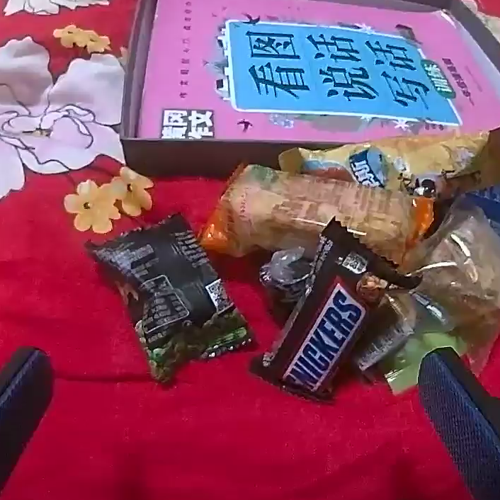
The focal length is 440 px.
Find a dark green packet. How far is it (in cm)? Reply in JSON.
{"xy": [183, 313], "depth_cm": 16.9}
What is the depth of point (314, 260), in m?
0.17
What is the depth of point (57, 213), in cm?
19.8
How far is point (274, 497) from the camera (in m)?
0.15
